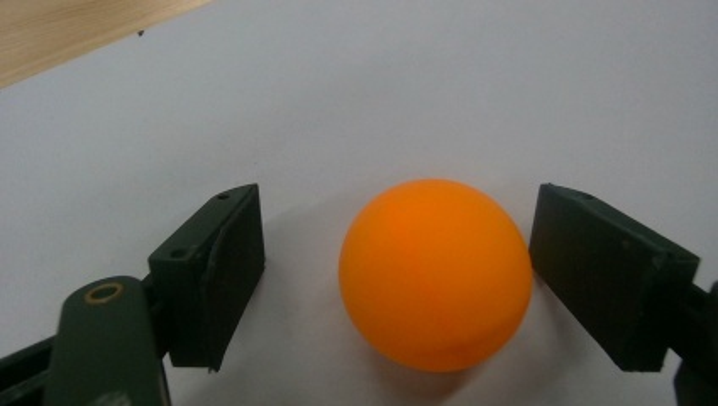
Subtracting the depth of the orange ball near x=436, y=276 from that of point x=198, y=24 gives 8.2 centimeters.
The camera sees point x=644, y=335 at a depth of 6.3 centimeters.
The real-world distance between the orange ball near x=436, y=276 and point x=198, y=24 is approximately 14.4 centimeters.
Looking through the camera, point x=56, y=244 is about 10.8 centimeters away.
